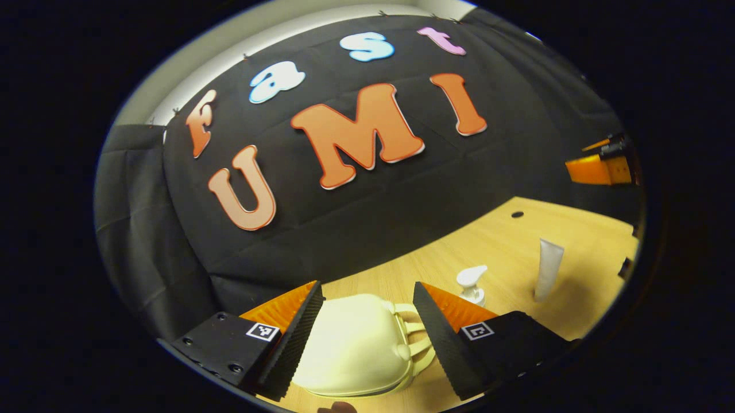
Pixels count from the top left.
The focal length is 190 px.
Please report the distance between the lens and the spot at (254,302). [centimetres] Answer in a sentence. From the lens, the spot at (254,302) is about 69.1 centimetres away.
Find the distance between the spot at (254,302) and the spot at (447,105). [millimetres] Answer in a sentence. In the real scene, the spot at (254,302) and the spot at (447,105) are separated by 1284 millimetres, point to point.
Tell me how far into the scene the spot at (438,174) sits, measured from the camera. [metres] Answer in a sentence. The distance from the camera to the spot at (438,174) is 0.588 metres.
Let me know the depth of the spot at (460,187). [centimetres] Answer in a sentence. The spot at (460,187) lies at roughly 60.1 centimetres from the camera.
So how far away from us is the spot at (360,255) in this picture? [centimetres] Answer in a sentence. The distance from the camera to the spot at (360,255) is 68.1 centimetres.
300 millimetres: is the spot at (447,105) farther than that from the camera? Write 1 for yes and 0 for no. 1
